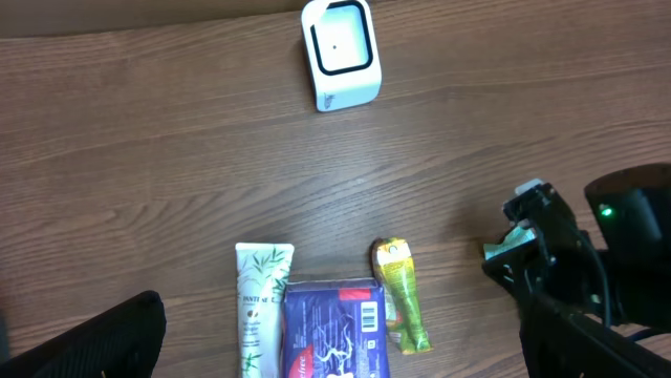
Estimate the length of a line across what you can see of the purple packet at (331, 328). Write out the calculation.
True size ≈ 11.5 cm
Edges: (285, 328), (385, 328)
Size in pixels = 385 − 285 = 100 px
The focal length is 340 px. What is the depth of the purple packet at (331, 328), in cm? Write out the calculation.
Distance = focal length × true size ÷ size in pixels = 340 × 11.5 ÷ 100 = 39.1 cm
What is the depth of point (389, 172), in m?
0.485
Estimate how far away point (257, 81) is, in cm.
48.8
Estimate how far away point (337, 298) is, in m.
0.394
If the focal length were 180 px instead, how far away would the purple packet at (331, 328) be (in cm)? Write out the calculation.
Distance = focal length × true size ÷ size in pixels = 180 × 11.5 ÷ 100 = 20.7 cm
